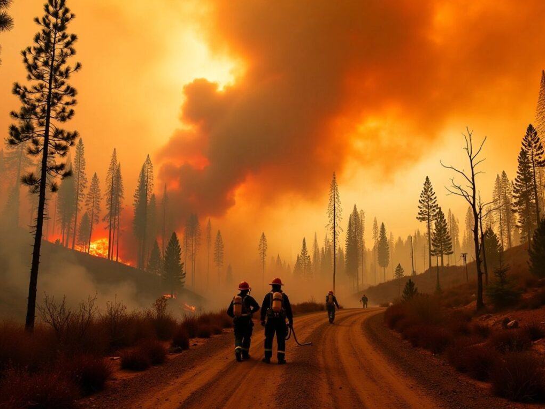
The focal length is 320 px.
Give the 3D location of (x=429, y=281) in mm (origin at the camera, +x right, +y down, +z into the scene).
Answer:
(36324, 17827, 74780)

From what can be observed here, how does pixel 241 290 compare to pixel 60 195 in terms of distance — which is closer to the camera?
pixel 241 290

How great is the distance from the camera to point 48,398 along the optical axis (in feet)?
18.7

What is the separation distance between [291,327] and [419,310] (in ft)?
40.1

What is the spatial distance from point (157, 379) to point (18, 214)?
8570 centimetres

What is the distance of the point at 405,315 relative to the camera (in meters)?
19.8

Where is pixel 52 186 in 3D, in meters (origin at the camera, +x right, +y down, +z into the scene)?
(-13.15, -1.09, 19.26)

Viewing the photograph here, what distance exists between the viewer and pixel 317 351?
1143 cm

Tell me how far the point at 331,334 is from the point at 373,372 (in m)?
7.31

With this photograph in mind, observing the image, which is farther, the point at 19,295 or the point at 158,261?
the point at 158,261

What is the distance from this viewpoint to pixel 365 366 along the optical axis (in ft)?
30.5

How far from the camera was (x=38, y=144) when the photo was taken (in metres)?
19.1

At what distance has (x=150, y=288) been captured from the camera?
68.3 meters

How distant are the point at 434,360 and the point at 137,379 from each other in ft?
30.1

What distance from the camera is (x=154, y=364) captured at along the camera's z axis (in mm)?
9899

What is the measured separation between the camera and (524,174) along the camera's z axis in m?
51.7

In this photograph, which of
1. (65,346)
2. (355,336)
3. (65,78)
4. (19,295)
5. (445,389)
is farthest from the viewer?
(19,295)

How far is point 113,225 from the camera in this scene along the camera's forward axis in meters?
72.8

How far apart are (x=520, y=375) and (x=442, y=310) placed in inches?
668

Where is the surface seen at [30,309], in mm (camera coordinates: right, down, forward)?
(-13079, 5692, 17460)

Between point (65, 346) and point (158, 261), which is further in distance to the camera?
point (158, 261)

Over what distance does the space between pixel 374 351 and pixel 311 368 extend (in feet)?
12.6

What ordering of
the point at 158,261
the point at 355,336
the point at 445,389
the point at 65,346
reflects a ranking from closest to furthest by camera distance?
1. the point at 445,389
2. the point at 65,346
3. the point at 355,336
4. the point at 158,261
